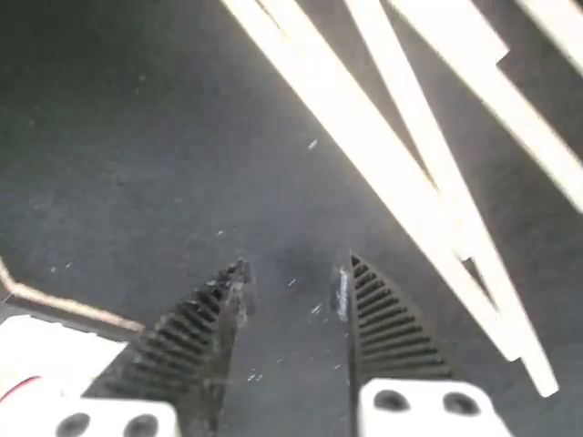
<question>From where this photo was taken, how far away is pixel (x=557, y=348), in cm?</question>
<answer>about 19.0 centimeters</answer>
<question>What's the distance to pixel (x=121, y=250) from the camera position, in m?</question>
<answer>about 0.167 meters</answer>
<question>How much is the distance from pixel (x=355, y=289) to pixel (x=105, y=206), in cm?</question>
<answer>about 10.0 centimeters</answer>
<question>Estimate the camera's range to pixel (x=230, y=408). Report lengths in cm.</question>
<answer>about 21.4 centimeters</answer>
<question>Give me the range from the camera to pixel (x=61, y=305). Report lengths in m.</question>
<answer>about 0.181 meters</answer>
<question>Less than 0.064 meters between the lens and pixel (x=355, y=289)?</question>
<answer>no</answer>
